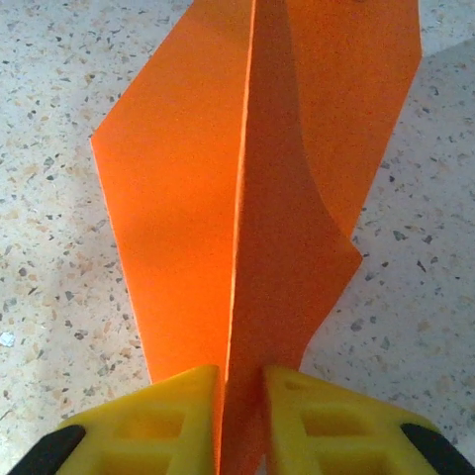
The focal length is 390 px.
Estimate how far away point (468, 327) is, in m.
0.120
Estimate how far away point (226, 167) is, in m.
0.131
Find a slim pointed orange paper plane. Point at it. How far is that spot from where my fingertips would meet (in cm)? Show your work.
Where the fingertips would meet: at (240, 385), depth: about 9.3 cm
Slim pointed orange paper plane: at (226, 88), depth: about 14.1 cm
Forward = object depth - fingertip depth = 14.1 - 9.3 = 4.8 cm
Right of the fingertips: about -0.5 cm
Down from the fingertips: about -9.0 cm
Straight-line distance = sqrt(forward^2 + right^2 + down^2) = sqrt(4.8^2 + (-0.5)^2 + (-9.0)^2) = 10.2 cm
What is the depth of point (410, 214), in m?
0.132
